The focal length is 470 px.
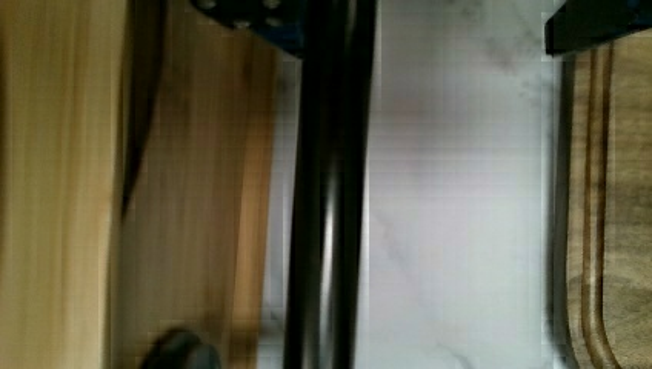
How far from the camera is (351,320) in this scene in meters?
0.14

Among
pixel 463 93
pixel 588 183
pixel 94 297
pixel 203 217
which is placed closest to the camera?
pixel 94 297

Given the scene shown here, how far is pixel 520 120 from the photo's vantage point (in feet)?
0.70

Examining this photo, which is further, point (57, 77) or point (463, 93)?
point (463, 93)

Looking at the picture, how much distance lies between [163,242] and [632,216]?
7.08 inches

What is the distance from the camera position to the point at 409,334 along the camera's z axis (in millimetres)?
219

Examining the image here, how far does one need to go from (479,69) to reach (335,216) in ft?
0.40

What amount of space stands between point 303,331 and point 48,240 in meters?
0.07

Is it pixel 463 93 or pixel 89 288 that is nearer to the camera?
pixel 89 288

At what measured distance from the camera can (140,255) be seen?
12.2 centimetres

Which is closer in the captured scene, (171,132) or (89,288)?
(89,288)

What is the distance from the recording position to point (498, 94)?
0.709 feet

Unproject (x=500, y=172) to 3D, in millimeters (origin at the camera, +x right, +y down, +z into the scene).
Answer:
(76, -3, 215)

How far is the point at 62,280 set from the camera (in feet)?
0.33

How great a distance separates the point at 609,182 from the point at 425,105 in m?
0.08

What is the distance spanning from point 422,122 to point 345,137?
3.77 inches

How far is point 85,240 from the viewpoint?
10.1 cm

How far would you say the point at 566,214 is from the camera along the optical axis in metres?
0.20

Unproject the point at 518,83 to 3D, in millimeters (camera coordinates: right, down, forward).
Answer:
(84, -43, 215)

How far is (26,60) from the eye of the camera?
103mm

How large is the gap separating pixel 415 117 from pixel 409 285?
7.8 cm

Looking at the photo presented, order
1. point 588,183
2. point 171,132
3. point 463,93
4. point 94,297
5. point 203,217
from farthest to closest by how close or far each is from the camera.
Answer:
point 463,93
point 588,183
point 203,217
point 171,132
point 94,297

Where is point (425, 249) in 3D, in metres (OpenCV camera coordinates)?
(0.043, 0.033, 0.219)
